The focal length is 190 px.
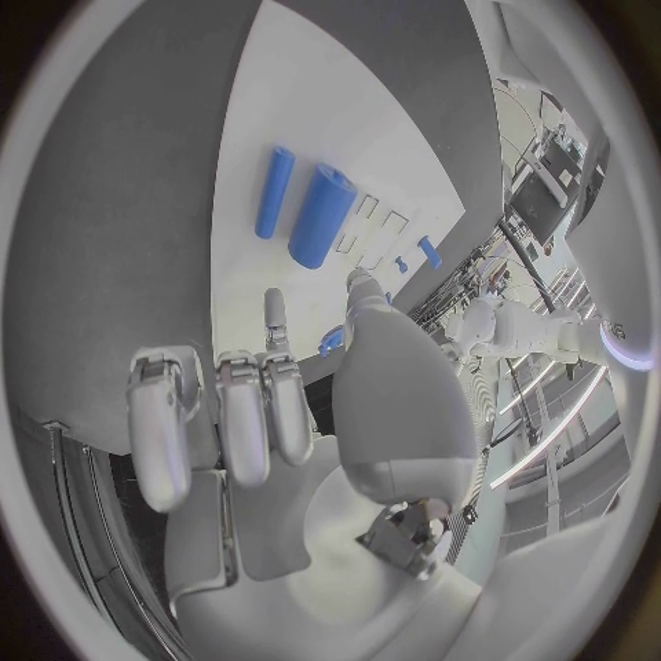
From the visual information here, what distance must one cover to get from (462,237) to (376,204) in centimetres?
38.0

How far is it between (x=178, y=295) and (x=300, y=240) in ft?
0.384

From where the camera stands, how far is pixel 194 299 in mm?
149

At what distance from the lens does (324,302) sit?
10.53 inches

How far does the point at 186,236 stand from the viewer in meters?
0.106

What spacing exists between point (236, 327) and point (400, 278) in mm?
300

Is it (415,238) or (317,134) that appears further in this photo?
(415,238)

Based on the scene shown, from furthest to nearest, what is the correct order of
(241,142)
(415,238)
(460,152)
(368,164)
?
(415,238) > (460,152) > (368,164) > (241,142)

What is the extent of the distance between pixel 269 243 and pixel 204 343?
135 millimetres

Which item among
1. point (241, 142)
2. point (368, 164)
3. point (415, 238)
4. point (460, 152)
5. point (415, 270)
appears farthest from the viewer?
point (415, 270)

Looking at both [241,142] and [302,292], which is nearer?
[241,142]

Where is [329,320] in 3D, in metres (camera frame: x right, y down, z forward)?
(0.009, -0.014, 0.327)

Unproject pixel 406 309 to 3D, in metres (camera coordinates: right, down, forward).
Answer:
(0.284, -0.058, 0.604)

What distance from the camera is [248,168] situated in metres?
0.094

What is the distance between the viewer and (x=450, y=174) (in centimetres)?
17.8

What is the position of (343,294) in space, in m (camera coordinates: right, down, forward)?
(0.028, -0.044, 0.279)

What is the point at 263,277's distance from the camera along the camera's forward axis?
0.561 feet

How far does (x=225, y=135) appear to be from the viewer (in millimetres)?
73

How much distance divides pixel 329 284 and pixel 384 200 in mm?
108

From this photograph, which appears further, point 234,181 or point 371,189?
point 371,189

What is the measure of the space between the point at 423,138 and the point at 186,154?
19.2cm

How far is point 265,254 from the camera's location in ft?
0.498

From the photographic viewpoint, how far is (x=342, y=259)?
0.211m
